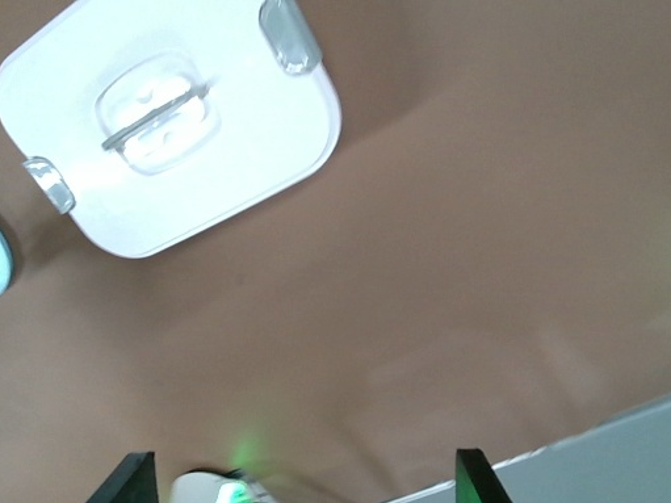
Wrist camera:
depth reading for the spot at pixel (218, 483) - 93.7 cm
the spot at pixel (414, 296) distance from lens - 73.1 cm
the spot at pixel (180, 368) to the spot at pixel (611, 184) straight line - 70.9 cm
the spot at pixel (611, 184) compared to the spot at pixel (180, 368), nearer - the spot at pixel (611, 184)
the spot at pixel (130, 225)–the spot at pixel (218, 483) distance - 59.4 cm
